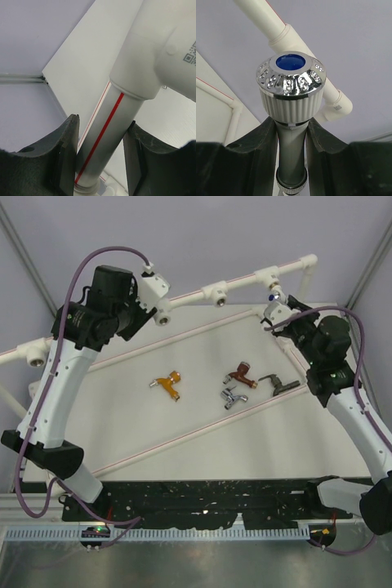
Q: Kindly provide the distance between the spot at 106,111 and the tee fitting near 166,53. Measure in cm.
A: 5.1
Q: is the tee fitting near 166,53 further away than 20 centimeters from cam
A: No.
Q: Work out how far the spot at 106,111 is from the camera's viewpoint. Measure in cm.
A: 10.9
Q: If I'm looking through this camera, how far away is the spot at 105,71? Measure in cm.
A: 55.0
